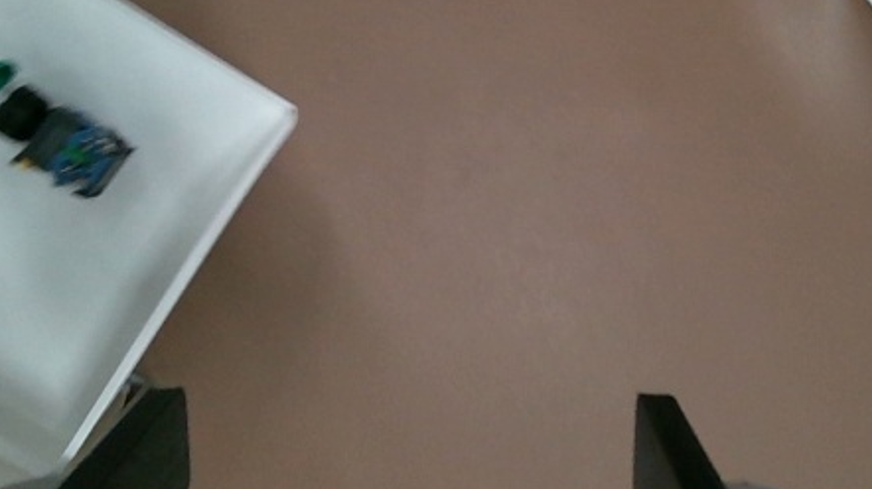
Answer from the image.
If the hand keeps moving straight where it points, how far until the fingertips are level with the button @ (x=40, y=129)?
[a] 428 millimeters [b] 224 millimeters
[b]
Distance and direction, both horizontal and vertical, from the gripper's aim to the button @ (x=40, y=129)?
[a] left: 202 millimeters, up: 37 millimeters [b] right: 202 millimeters, down: 37 millimeters [c] left: 202 millimeters, down: 37 millimeters [d] right: 202 millimeters, up: 37 millimeters
[a]
